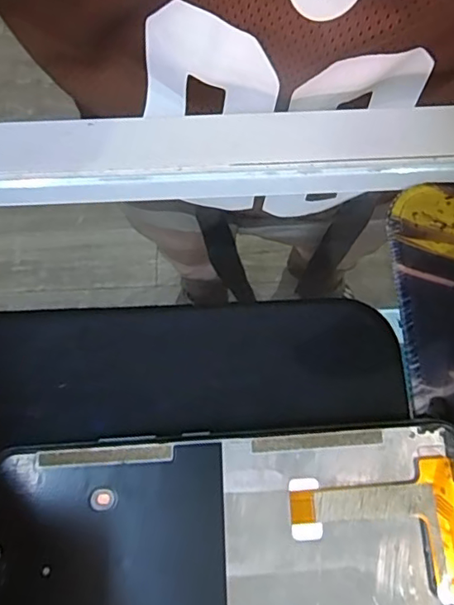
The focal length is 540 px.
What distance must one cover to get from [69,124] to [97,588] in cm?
17.7

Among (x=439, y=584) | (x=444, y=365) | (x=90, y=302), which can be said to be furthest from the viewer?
(x=90, y=302)

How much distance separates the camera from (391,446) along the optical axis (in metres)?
0.191

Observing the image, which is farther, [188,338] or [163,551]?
[188,338]

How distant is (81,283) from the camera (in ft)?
4.297

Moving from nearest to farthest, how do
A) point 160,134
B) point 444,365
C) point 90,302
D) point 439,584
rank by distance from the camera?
point 439,584 < point 444,365 < point 160,134 < point 90,302

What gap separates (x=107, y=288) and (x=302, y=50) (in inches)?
45.32

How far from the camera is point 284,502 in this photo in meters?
0.189

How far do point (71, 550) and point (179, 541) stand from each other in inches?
1.36

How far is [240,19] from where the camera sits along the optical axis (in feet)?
0.689

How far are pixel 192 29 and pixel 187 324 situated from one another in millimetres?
130

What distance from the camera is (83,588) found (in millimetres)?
187

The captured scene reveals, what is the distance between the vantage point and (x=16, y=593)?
18.9 cm

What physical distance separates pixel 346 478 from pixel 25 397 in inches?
4.64

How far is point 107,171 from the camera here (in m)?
0.229

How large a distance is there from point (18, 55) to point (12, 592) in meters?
1.664

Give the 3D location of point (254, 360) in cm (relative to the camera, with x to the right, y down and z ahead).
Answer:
(1.1, 2.1, 20.9)

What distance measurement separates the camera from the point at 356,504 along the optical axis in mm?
187

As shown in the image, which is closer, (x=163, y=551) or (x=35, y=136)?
(x=163, y=551)

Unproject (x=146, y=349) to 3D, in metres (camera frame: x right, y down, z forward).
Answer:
(-0.030, 0.016, 0.210)

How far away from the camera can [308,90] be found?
0.228m

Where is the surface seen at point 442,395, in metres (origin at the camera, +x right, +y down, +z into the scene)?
(0.080, 0.033, 0.202)

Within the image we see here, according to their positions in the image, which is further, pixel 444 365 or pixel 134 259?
pixel 134 259
